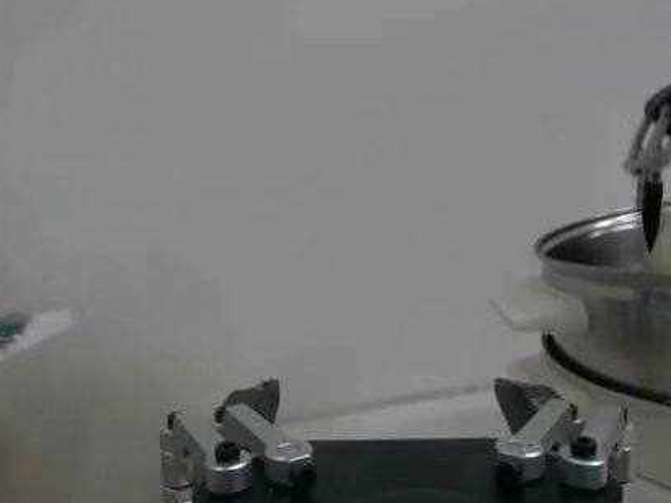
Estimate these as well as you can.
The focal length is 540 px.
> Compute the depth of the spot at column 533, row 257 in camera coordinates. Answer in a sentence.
It's about 26 inches away.
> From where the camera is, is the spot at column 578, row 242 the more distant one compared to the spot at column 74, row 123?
nope
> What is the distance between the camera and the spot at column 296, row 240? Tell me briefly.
Roughly 27 inches.
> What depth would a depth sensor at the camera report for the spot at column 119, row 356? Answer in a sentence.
It's roughly 29 inches from the lens.
